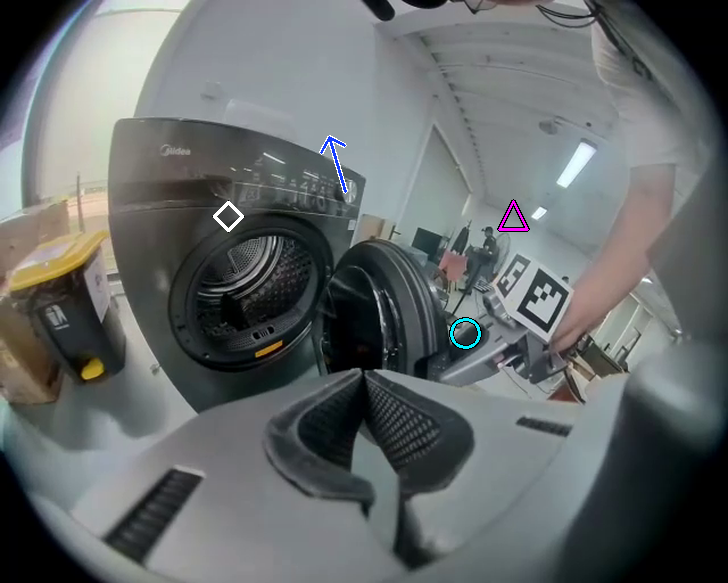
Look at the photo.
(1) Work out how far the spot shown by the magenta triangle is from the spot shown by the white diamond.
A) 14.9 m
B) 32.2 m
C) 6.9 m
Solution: C
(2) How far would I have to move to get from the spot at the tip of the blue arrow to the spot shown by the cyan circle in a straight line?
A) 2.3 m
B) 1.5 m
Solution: B
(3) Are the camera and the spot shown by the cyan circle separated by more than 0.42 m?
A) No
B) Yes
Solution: A
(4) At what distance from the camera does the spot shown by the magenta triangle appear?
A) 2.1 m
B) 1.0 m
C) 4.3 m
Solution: C
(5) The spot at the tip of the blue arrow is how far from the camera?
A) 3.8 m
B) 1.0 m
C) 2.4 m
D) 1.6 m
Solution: B
